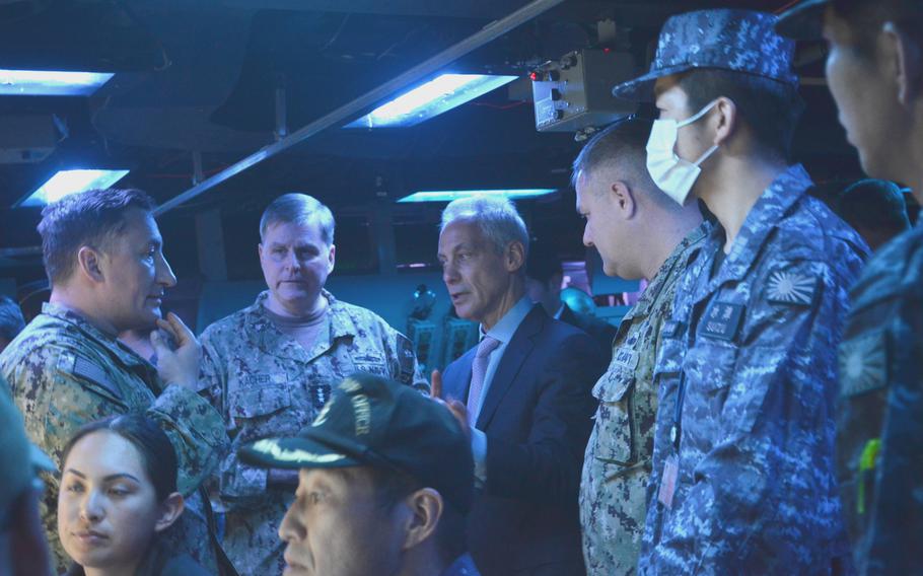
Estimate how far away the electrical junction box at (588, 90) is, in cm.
342.0
